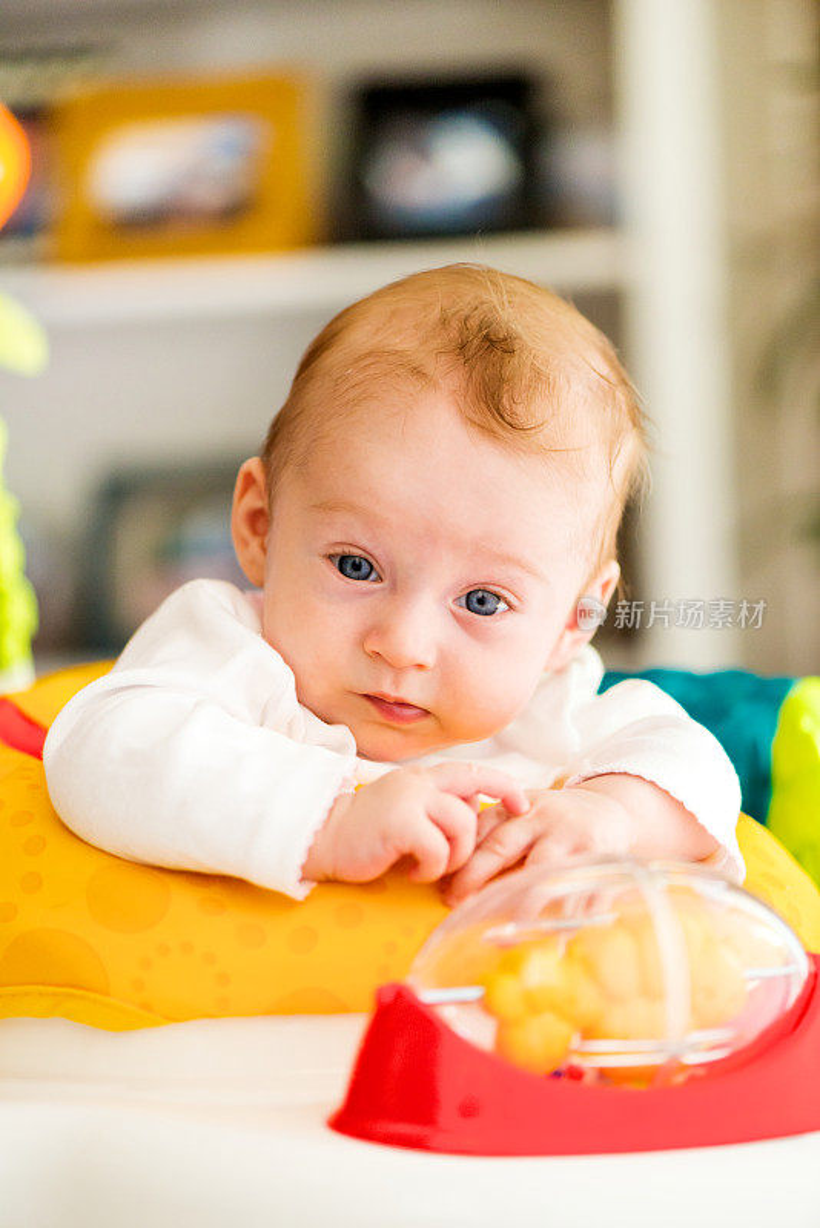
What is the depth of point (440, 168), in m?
2.385
